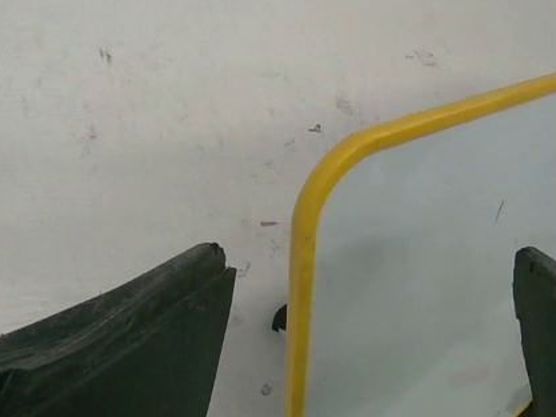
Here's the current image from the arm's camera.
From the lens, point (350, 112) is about 47.5cm away.
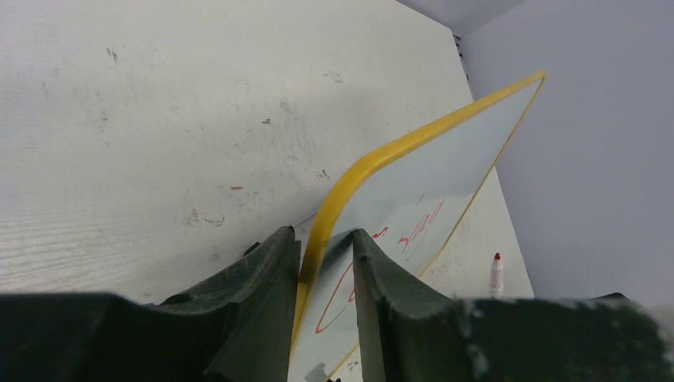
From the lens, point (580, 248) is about 81.4cm away.
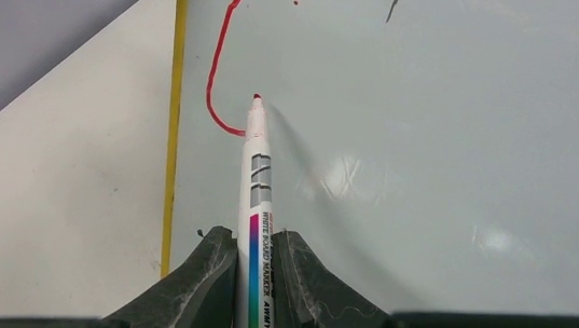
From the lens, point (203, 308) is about 8.1cm away.
